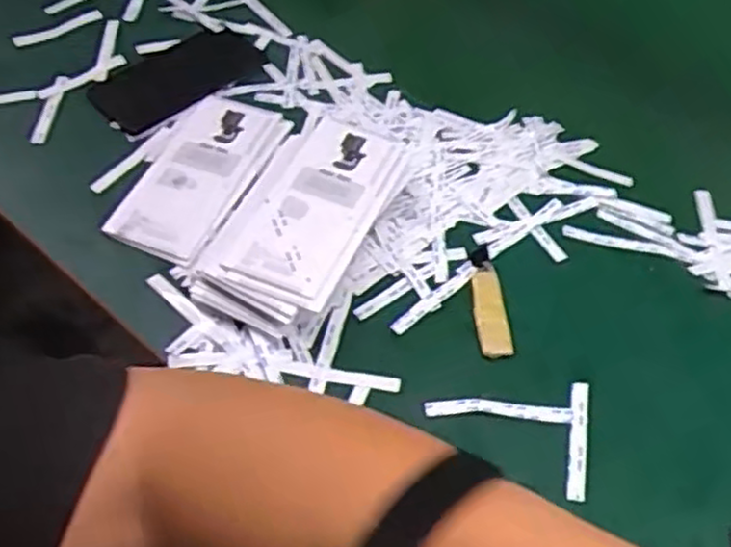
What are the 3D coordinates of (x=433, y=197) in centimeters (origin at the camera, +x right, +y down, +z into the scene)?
(5.9, -6.5, 65.9)

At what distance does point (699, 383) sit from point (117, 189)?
482mm

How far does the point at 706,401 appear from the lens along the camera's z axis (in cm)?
56.7

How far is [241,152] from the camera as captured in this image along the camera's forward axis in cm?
66.3

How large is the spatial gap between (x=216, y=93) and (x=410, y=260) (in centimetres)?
24.7

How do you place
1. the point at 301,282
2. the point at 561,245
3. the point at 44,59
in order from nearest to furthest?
the point at 301,282 → the point at 561,245 → the point at 44,59

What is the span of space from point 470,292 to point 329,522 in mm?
357

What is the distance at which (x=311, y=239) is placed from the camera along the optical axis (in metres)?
0.571

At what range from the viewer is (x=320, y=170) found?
0.615 m

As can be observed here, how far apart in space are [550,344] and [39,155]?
44.9 cm

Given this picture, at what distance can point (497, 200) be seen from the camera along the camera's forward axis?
667 millimetres

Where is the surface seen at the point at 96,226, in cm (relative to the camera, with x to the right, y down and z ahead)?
(-21.2, -3.7, 60.0)

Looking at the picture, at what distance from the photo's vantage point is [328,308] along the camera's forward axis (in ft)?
1.886

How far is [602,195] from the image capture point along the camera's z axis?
679 mm

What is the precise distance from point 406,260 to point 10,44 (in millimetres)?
418

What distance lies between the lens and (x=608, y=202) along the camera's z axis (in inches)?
26.57

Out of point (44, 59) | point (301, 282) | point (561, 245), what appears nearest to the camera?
point (301, 282)

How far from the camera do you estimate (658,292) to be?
591 mm

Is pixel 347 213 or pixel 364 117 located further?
pixel 364 117

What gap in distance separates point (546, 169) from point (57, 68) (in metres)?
0.473

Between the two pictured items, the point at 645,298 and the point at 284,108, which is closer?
the point at 645,298

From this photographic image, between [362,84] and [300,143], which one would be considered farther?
[362,84]

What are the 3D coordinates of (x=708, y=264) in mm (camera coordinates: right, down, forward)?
(294, -8, 653)
